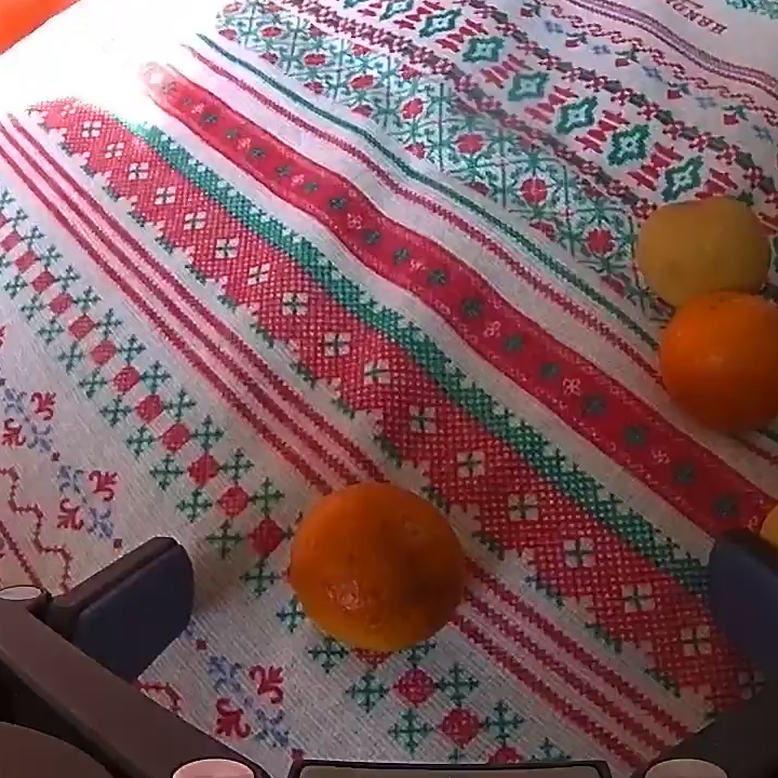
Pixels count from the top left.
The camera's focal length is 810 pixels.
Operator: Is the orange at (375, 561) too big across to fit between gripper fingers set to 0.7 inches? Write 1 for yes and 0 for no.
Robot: 1
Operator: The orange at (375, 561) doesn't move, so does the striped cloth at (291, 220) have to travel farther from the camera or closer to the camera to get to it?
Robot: closer
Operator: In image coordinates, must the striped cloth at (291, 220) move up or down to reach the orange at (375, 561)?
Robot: down
